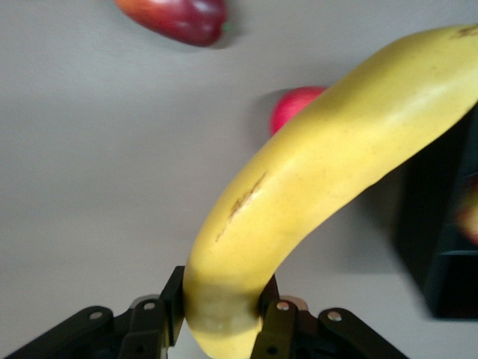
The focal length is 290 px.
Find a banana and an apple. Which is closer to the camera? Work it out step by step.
Banana: pixel (408, 93), depth ≈ 9.0 cm
Apple: pixel (190, 22), depth ≈ 24.7 cm
Comparison: 9.0 < 24.7
Answer: banana
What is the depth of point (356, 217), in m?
0.364
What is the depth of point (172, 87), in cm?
31.5
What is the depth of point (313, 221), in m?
0.110
